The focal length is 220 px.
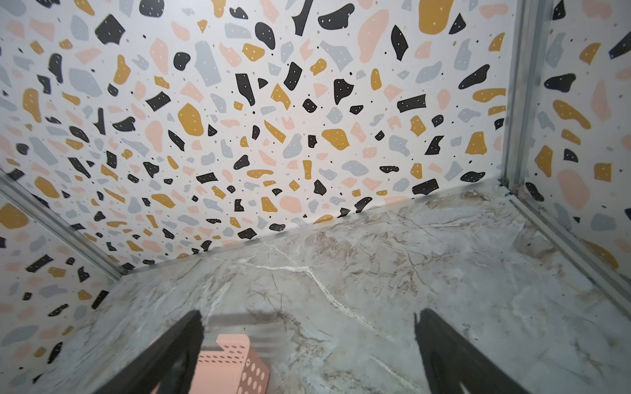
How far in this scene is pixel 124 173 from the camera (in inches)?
22.41

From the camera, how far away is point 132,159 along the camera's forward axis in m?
0.55

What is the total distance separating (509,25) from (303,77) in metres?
0.34

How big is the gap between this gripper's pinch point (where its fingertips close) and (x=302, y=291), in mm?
369

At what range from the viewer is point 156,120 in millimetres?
490

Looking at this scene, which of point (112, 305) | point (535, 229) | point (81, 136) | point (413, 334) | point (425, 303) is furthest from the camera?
point (112, 305)

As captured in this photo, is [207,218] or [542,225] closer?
[542,225]

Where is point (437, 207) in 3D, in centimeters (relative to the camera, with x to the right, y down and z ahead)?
(27.0, 2.4, 47.2)

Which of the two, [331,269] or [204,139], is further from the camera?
[204,139]

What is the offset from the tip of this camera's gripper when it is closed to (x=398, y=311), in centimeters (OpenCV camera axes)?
(13.8, 12.1, 25.2)

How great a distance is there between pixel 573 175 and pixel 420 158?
22.9 cm

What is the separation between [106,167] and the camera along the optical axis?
0.56 metres

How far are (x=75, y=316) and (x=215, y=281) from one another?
1.634 feet

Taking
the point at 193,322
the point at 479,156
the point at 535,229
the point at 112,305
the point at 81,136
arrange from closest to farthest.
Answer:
1. the point at 193,322
2. the point at 535,229
3. the point at 479,156
4. the point at 81,136
5. the point at 112,305

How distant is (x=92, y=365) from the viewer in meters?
0.50

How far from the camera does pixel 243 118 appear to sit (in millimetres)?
475

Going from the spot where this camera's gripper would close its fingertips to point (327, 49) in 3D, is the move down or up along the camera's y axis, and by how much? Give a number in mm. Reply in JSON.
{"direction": "up", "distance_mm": 295}

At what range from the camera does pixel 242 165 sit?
535 mm

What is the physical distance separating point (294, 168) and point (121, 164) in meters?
0.44

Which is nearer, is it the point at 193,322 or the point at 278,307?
the point at 193,322

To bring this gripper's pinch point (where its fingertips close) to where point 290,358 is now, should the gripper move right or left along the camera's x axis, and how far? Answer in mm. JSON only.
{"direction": "left", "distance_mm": 31}

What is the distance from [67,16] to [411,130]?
669 mm

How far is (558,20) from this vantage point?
0.32m

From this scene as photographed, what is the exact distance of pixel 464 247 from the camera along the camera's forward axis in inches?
15.13

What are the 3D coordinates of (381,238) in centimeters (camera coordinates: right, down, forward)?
(14.7, 8.5, 46.5)

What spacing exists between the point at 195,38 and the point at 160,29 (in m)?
0.06

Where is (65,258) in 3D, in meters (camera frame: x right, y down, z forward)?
(-0.747, 0.180, 0.673)
